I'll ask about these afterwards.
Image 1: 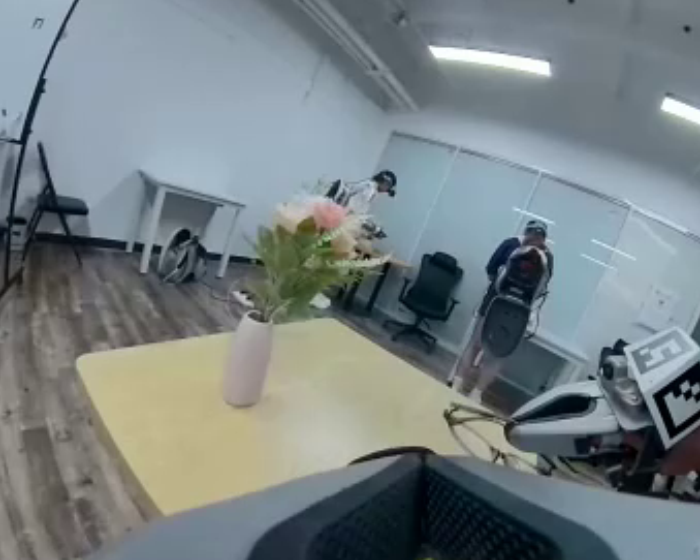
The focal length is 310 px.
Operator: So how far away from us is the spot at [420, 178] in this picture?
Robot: About 408 cm
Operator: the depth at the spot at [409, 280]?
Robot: About 377 cm
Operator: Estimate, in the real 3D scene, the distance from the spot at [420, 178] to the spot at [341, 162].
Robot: About 113 cm
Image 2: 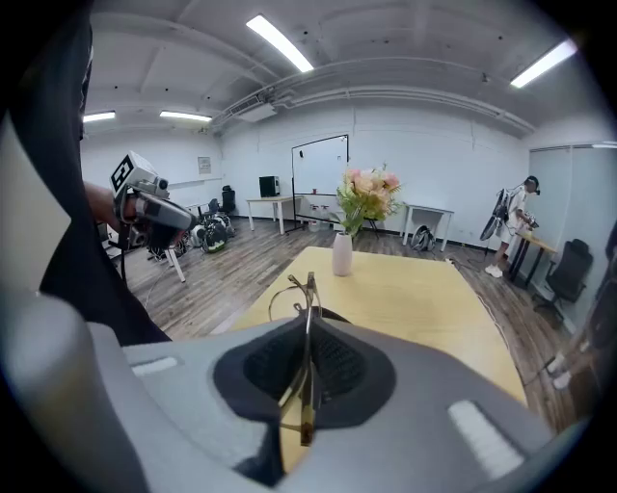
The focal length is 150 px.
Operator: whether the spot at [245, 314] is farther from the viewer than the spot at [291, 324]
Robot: Yes
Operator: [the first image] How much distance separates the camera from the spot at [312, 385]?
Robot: About 53 cm
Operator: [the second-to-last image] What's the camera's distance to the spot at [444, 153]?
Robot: About 391 cm
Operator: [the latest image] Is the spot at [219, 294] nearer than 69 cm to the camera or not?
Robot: No
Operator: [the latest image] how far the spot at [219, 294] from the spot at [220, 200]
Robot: About 464 cm
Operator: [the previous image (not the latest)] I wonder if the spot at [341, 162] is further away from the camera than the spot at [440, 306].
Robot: Yes
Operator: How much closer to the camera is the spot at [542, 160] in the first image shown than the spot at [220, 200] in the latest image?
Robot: 162 cm
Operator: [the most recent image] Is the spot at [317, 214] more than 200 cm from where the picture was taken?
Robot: Yes
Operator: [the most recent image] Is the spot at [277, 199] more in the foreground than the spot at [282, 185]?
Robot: Yes
